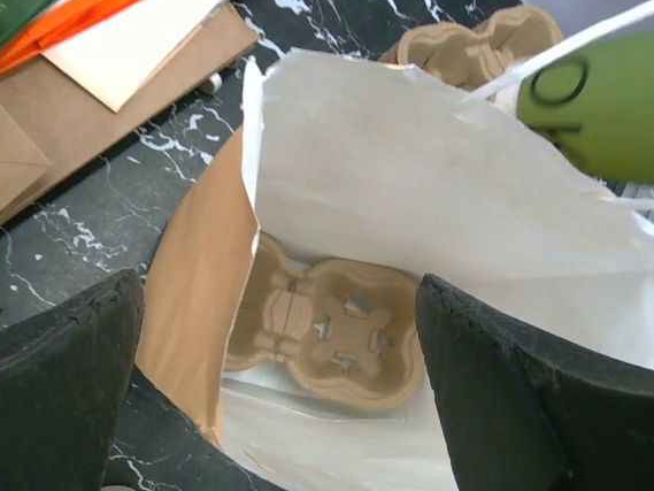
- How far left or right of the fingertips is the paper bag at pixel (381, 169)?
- Right 5.1 centimeters
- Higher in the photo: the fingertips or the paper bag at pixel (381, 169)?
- The paper bag at pixel (381, 169)
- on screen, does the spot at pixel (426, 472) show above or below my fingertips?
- Below
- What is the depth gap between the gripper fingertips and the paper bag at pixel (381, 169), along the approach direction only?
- ~10.0 centimeters
